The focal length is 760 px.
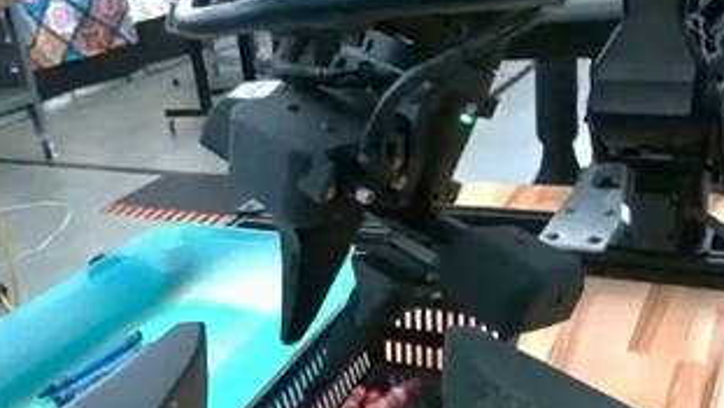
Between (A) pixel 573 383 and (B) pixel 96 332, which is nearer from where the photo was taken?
(A) pixel 573 383

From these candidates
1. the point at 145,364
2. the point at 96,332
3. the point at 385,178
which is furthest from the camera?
the point at 96,332

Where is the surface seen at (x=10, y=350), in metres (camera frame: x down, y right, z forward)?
(0.100, -0.239, 0.482)

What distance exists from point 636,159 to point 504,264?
12.29 inches

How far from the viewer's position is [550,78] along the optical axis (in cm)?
270.8

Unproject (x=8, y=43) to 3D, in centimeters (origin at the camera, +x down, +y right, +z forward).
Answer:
(-101.3, -222.0, 450.1)

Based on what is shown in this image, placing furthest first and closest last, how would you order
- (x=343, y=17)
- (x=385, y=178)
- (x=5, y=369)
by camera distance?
(x=5, y=369) → (x=385, y=178) → (x=343, y=17)

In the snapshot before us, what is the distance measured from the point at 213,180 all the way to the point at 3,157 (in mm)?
1755

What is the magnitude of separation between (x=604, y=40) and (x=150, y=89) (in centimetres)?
517.9

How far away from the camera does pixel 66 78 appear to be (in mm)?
5625

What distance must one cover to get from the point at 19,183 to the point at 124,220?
1075 mm

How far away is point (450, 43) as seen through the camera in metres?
0.291

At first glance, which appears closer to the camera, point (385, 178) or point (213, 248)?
point (385, 178)

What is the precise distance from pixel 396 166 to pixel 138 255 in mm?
372

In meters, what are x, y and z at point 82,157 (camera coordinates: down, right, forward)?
(-0.275, -1.642, 4.260)

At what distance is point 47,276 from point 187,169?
1.134 m

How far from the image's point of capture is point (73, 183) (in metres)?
3.853

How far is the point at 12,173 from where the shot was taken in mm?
4164

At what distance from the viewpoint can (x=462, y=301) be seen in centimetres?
29.2

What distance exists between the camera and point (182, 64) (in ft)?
20.310

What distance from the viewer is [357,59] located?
290mm

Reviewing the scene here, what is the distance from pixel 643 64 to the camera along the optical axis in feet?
1.716
